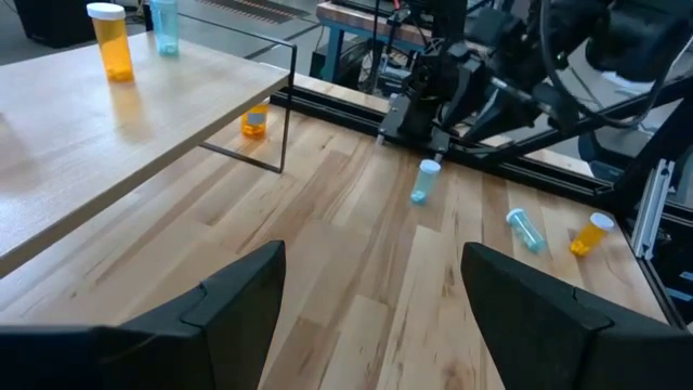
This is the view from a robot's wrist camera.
Query: What distance is the point at [365, 204] from the camera at?
Result: Approx. 48.9 centimetres.
Query: Looking at this photo, what's the depth of the point at [166, 187]?
Result: Approx. 43.8 centimetres.
Query: Which one is farther, camera-wise: the point at [82, 263] or the point at [580, 293]?
Result: The point at [82, 263].
Query: Tell me if the point at [474, 293] is farther away than the point at [301, 35]. (yes/no)
Result: No.
Query: What depth does the camera see the point at [475, 174] at?
Result: Approx. 60.7 centimetres.
